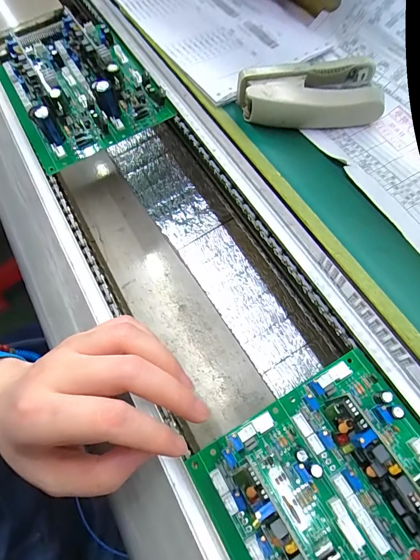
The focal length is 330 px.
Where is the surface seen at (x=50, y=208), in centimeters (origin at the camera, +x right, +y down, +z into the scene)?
(-13.6, -6.1, 27.7)

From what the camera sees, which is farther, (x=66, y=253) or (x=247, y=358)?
(x=247, y=358)

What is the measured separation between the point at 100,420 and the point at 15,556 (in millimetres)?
215

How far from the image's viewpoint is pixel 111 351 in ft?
0.508

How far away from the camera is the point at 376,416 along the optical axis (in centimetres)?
20.3

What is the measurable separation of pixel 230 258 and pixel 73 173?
0.258 metres

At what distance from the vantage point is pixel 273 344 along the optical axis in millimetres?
321

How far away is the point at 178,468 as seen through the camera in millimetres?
195

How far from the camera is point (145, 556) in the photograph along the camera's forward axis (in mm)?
179

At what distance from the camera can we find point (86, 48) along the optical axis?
12.71 inches

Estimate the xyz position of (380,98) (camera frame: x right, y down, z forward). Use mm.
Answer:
(139, -148, 265)

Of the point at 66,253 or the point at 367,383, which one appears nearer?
the point at 367,383

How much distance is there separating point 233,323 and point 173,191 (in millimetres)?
180

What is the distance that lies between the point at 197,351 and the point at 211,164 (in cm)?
18.2

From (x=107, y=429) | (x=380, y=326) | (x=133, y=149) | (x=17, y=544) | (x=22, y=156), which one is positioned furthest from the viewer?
(x=133, y=149)

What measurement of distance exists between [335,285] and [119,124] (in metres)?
0.247

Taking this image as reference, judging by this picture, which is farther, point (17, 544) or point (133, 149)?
point (133, 149)

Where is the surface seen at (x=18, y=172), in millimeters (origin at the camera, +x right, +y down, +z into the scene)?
(-172, -96, 292)

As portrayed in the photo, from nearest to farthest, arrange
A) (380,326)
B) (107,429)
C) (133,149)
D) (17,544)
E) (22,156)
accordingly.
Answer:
1. (107,429)
2. (380,326)
3. (17,544)
4. (22,156)
5. (133,149)

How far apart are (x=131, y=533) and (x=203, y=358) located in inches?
6.39

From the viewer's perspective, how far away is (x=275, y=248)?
258mm

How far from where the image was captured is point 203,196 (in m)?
0.394

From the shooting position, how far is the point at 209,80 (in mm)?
327
